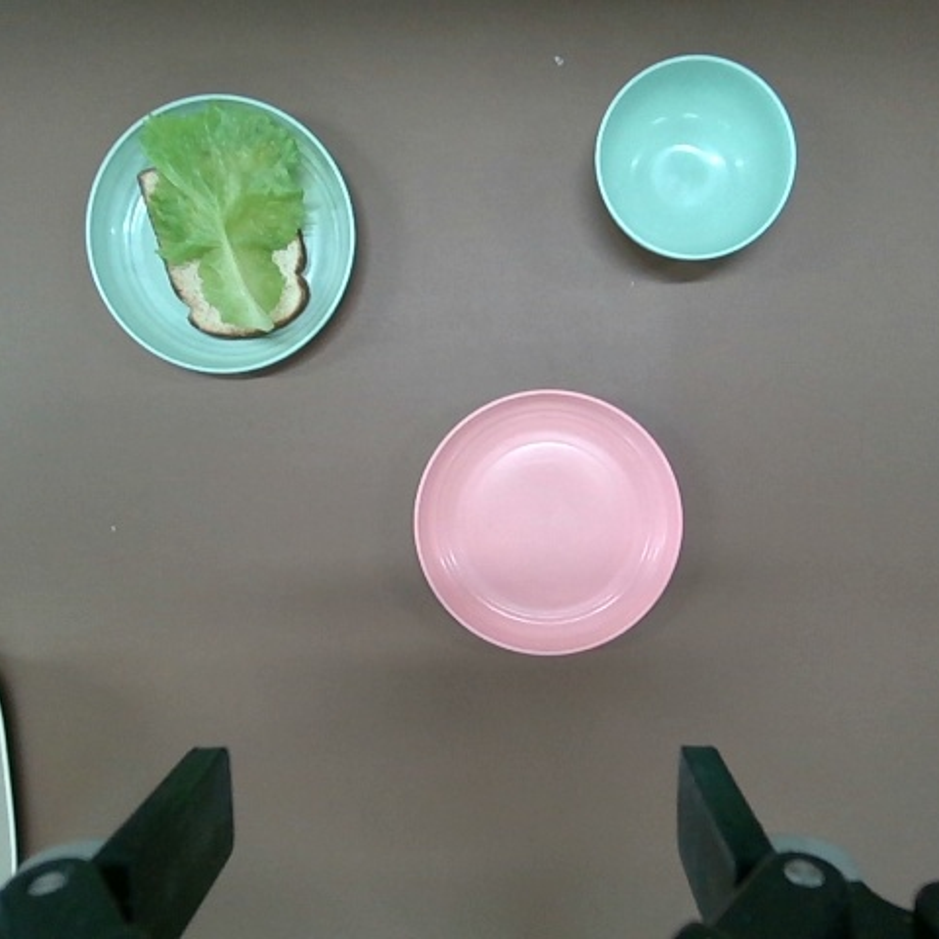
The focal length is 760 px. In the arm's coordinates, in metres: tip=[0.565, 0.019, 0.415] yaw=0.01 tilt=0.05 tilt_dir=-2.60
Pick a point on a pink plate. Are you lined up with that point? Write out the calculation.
Pink plate: at (548, 503)
Spot straight below the gripper: (514, 497)
Gap right in the image: about 0.026 m
Gap up in the image: about -0.005 m
Image right, in the arm's axes = (cos(yaw), sin(yaw)) = (cos(0.01), sin(0.01)) = (1.000, 0.010)
Image up, in the arm's axes = (-sin(yaw), cos(yaw)) = (-0.010, 1.000)
Move = gap right * image right + gap up * image up = 0.026 * (1.000, 0.010) + (-0.005) * (-0.010, 1.000) = (0.026, -0.005) m
Target = tip + move = (0.565, 0.019) + (0.026, -0.005) = (0.591, 0.014) m
Length of the move = sqrt(0.026^2 + (-0.005)^2) = 0.026 m
Lined up (within 0.02 m)? 0.026 >= 0.02, so no
